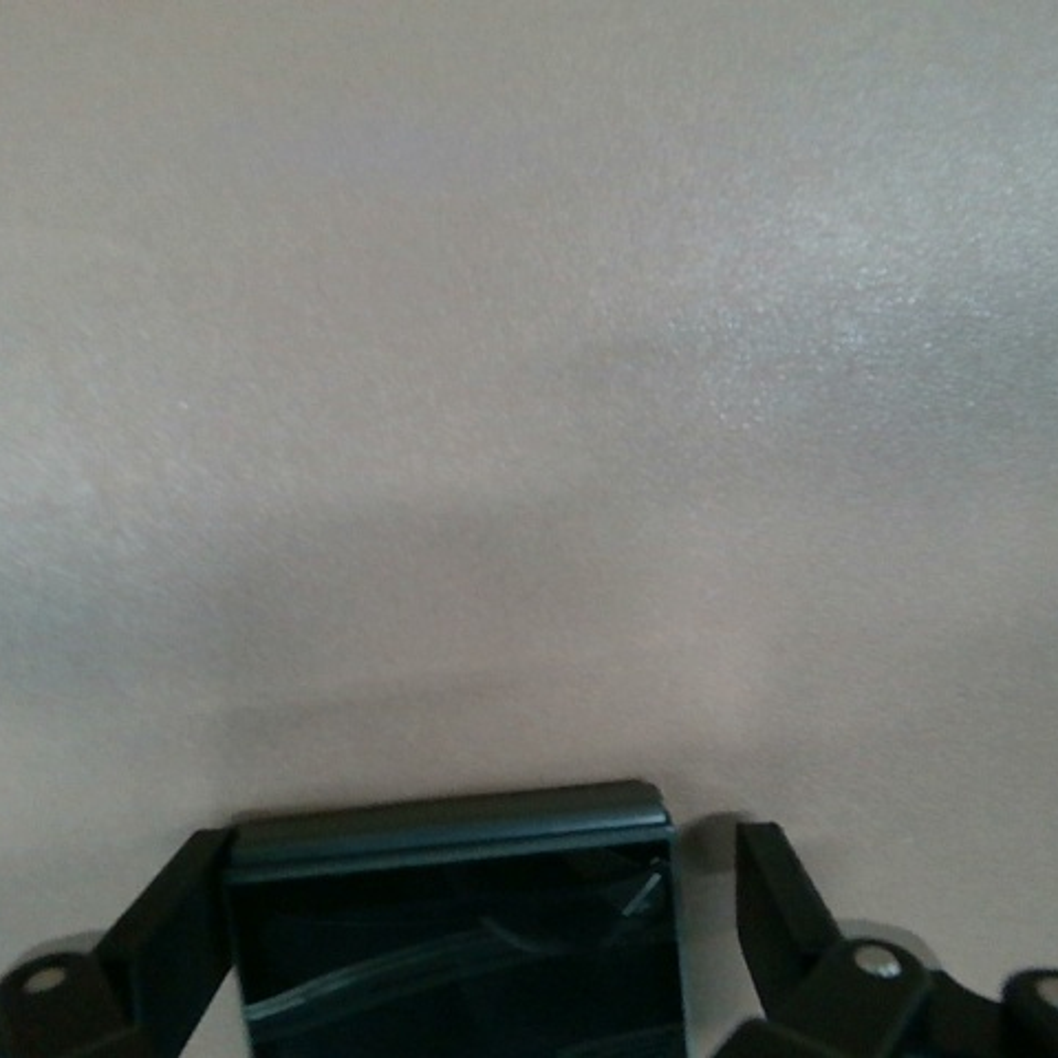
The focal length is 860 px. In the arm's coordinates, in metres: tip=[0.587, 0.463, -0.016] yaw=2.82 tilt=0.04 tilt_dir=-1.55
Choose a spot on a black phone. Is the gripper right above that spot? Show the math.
Black phone: pixel (455, 926)
Where the gripper would land: (488, 843)
Offset right in the picture ≈ -0.004 m
Offset up in the picture ≈ -0.001 m
Picture right, in the arm's axes = (cos(yaw), sin(yaw)) = (cos(2.82), sin(2.82)) = (-0.949, 0.316)
Picture up, in the arm's axes = (-sin(yaw), cos(yaw)) = (-0.316, -0.949)
Move = offset right × picture right + offset up × picture up = -0.004 × (-0.949, 0.316) + (-0.001) × (-0.316, -0.949) = (0.004, 0.000) m
Goal = tip + move = (0.587, 0.463) + (0.004, 0.000) = (0.591, 0.463) m
Distance to move = √(0.004² + 0.000²) = 0.004 m
Lined up (within 0.02 m)? 0.004 < 0.02, so yes
